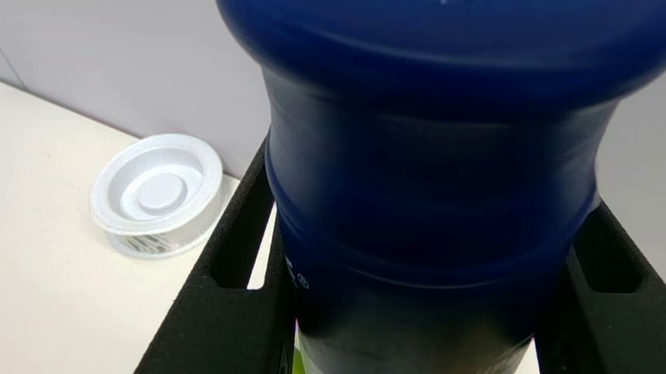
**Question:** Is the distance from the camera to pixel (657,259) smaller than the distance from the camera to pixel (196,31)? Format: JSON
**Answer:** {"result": true}

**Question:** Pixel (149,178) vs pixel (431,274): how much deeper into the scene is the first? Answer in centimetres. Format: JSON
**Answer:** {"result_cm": 38.1}

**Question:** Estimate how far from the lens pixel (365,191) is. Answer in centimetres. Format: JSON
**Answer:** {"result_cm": 6.9}

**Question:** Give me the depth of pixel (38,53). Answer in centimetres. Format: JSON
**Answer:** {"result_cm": 50.2}

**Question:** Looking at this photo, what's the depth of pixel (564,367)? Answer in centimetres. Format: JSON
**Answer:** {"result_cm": 8.7}

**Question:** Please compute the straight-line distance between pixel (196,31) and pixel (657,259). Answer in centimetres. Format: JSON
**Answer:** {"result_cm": 32.2}

